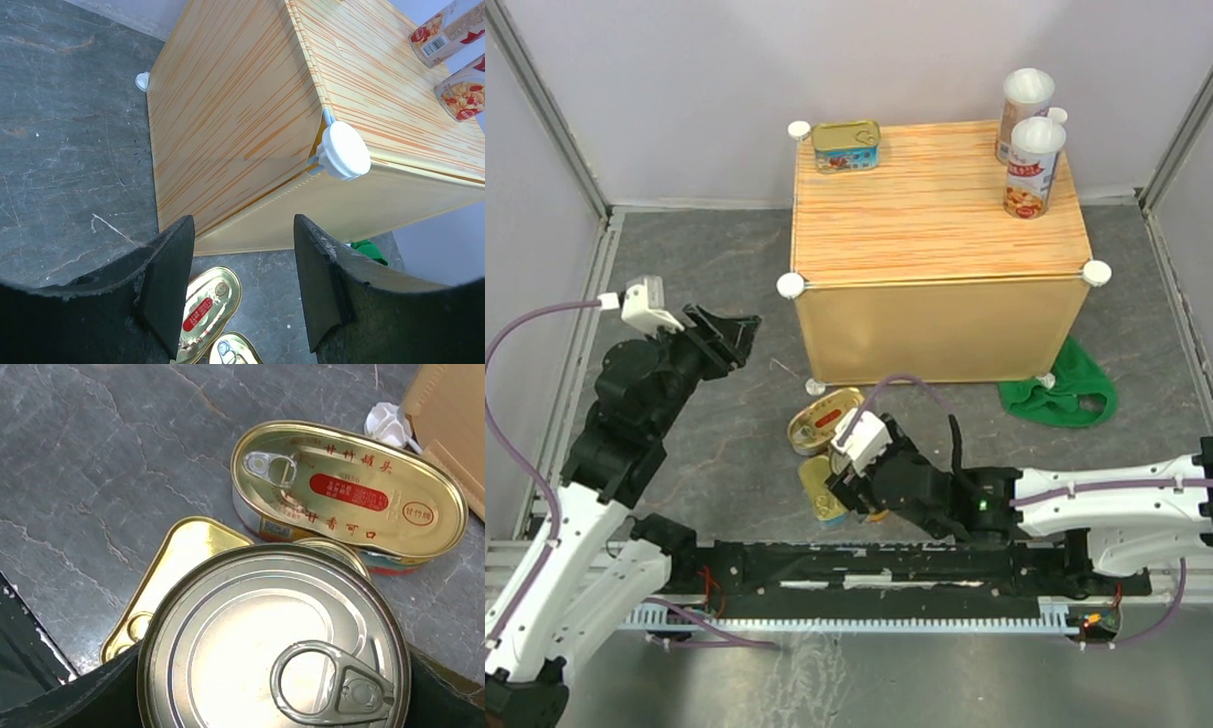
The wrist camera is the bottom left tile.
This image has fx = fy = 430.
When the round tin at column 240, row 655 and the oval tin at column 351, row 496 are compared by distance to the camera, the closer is the round tin.
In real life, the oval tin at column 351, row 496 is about 14.5 cm long.
